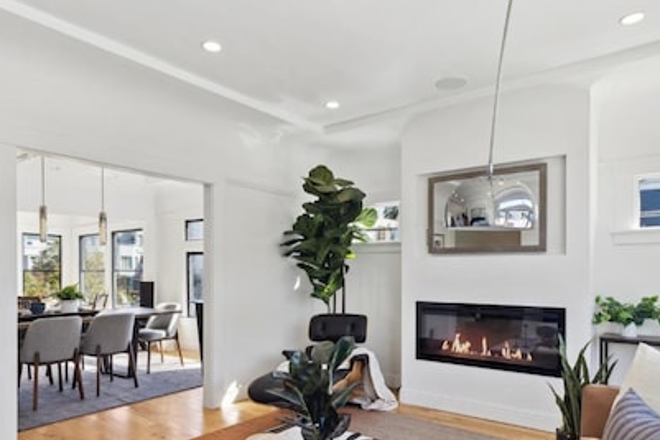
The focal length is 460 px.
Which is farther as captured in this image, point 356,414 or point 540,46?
point 356,414

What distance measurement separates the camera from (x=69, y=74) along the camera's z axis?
3.45 m

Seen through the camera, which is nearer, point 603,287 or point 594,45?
point 594,45

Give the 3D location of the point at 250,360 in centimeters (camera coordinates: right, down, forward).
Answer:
(-82, 146, 465)

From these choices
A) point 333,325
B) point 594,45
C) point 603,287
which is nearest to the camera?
point 594,45

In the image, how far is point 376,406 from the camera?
4.13 m

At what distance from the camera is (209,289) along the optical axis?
14.3ft

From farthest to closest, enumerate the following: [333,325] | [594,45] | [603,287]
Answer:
[333,325] → [603,287] → [594,45]

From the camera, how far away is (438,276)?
4299mm

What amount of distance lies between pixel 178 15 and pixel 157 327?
14.3ft

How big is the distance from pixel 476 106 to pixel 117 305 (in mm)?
7033

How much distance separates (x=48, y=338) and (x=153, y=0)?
10.8 feet

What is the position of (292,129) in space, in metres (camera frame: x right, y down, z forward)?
(-0.40, -0.93, 4.97)

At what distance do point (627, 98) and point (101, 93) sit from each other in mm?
4233

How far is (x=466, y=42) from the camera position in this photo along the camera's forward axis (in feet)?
10.4

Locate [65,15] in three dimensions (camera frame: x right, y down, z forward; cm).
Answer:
(-156, -118, 285)

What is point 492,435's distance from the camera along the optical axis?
3.44 metres

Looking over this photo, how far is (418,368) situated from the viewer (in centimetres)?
431

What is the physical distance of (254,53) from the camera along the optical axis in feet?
11.0

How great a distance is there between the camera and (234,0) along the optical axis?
2.74 meters

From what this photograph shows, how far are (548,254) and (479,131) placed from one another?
1.22 meters

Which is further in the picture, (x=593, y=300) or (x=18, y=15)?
(x=593, y=300)

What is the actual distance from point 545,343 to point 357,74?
265 cm
